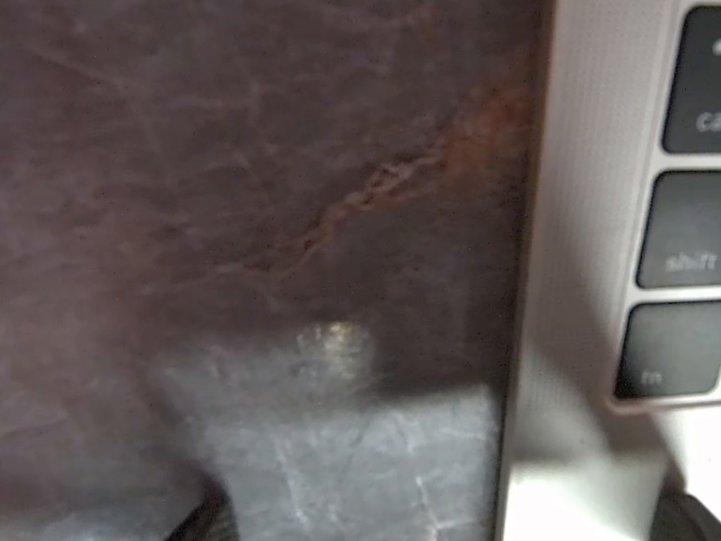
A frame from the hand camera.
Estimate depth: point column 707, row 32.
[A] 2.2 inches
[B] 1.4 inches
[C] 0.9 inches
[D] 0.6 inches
[A] 2.2 inches

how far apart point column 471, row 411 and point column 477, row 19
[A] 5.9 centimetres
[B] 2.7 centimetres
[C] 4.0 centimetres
[A] 5.9 centimetres

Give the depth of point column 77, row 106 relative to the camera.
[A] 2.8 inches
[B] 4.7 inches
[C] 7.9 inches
[A] 2.8 inches

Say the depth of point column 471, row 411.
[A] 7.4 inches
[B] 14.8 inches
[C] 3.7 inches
[C] 3.7 inches

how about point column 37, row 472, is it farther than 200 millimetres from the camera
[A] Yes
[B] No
[B] No

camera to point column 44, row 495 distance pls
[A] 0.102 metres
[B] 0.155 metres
[A] 0.102 metres

